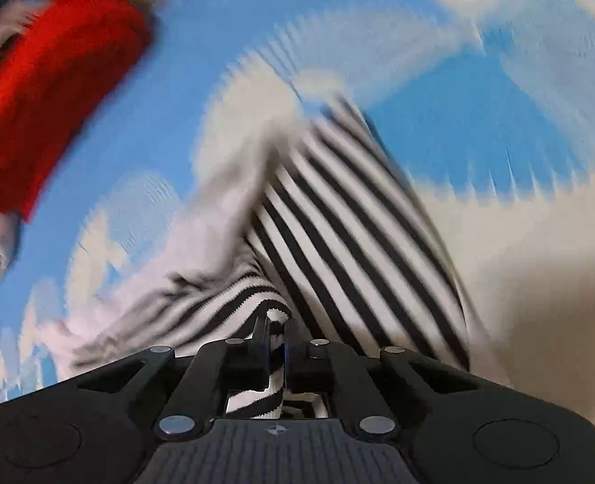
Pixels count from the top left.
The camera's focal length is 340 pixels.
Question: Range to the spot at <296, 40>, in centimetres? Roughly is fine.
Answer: 34 centimetres

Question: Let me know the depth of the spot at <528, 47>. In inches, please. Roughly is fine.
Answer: 8 inches

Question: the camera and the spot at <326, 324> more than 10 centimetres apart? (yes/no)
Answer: yes

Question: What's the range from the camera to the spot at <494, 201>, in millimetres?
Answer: 189 millimetres

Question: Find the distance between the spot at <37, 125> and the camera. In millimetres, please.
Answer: 556 millimetres

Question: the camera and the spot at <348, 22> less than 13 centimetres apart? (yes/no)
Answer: no

